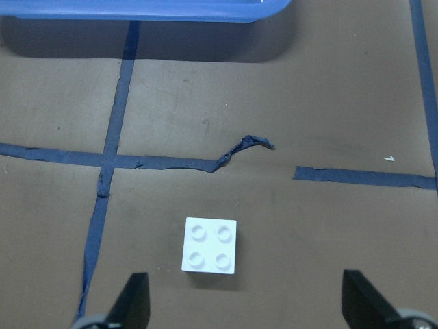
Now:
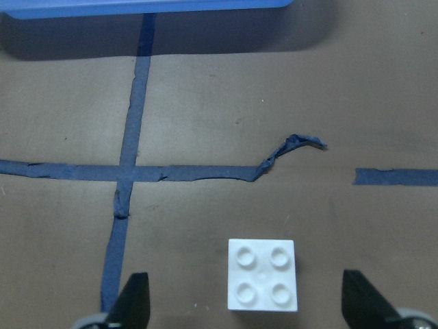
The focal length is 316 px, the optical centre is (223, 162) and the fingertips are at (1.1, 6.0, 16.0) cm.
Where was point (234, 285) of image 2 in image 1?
[187, 253]
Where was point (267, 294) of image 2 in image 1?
[212, 260]
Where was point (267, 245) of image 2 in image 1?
[215, 223]
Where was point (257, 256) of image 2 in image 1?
[207, 231]
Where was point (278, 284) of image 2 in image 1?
[221, 253]
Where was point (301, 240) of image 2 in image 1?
[246, 221]
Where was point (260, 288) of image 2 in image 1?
[207, 256]
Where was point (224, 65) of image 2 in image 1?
[197, 72]
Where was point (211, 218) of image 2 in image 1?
[176, 200]
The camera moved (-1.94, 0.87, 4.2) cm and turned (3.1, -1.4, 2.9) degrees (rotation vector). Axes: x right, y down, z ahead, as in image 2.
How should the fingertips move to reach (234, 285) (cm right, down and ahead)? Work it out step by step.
Same point in image 1: (187, 253)
Lens distortion: small
Without the rotation = (187, 253) rotated by (-3.1, 1.4, -2.9) degrees = (199, 273)
Disparity in x = 199 - 234 = -35 px
Pixels from centre = 199 - 223 = -24 px
Depth = (focal length * move right - pixels from centre * move ahead) / disparity = (316 * (-1.94) - (-24) * 4.2) / (-35) = (-613.04 - (-100.8)) / (-35) = -512.24 / (-35) = 14.6 cm
Right of the camera = (x - centre x) * depth / focal length = (234 - 223) * 14.6 / 316 = 0.5 cm
Down from the camera = (y - centre y) * depth / focal length = (285 - 162) * 14.6 / 316 = 5.7 cm
From the fingertips = (right, down, depth) - fingertips = (0.5, 5.7, 14.6) - (1.1, 6.0, 16.0) = (-0.6, -0.3, -1.4) cm
If I closed now, would that point be between the fingertips? yes
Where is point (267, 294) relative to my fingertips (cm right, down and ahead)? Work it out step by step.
Same point in image 1: (212, 260)
Lens distortion: small
Without the rotation = (212, 260) rotated by (-3.1, 1.4, -2.9) degrees = (225, 279)
Disparity in x = 225 - 267 = -42 px
Pixels from centre = 225 - 223 = 2 px
Depth = (focal length * move right - pixels from centre * move ahead) / disparity = (316 * (-1.94) - 2 * 4.2) / (-42) = (-613.04 - 8.4) / (-42) = -621.44 / (-42) = 14.8 cm
Right of the camera = (x - centre x) * depth / focal length = (267 - 223) * 14.8 / 316 = 2.1 cm
Down from the camera = (y - centre y) * depth / focal length = (294 - 162) * 14.8 / 316 = 6.2 cm
From the fingertips = (right, down, depth) - fingertips = (2.1, 6.2, 14.8) - (1.1, 6.0, 16.0) = (1.0, 0.2, -1.2) cm
If I closed now, would that point be between the fingertips? yes
